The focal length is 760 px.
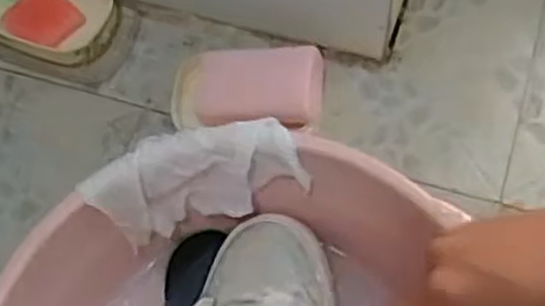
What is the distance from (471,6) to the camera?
0.679m

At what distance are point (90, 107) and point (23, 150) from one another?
0.067 m

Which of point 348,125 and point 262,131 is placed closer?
point 262,131

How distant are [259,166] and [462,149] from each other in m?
0.206

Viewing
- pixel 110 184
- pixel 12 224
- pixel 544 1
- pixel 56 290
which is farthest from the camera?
pixel 544 1

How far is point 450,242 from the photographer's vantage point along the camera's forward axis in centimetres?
35.4

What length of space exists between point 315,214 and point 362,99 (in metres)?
0.134

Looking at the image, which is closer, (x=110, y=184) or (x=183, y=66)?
(x=110, y=184)

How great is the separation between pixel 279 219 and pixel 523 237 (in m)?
0.223

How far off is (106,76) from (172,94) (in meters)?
0.066

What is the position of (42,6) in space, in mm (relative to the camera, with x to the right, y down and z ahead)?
(-212, -135, 702)

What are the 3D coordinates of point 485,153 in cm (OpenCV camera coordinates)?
(17.2, 0.0, 61.6)

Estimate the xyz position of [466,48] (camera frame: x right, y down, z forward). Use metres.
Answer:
(0.168, -0.091, 0.659)

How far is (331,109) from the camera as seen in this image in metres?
0.625

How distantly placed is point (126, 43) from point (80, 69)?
0.046m

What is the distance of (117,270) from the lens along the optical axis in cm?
53.4

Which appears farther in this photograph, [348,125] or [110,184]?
[348,125]

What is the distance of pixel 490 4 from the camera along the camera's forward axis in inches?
26.78

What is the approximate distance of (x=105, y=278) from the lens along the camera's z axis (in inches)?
21.01

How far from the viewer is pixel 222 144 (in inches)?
18.99

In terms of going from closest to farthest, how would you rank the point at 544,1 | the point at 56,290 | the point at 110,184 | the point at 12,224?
the point at 110,184 < the point at 56,290 < the point at 12,224 < the point at 544,1

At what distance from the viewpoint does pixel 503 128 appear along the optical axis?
628 mm

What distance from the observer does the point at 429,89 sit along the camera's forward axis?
64.2 centimetres
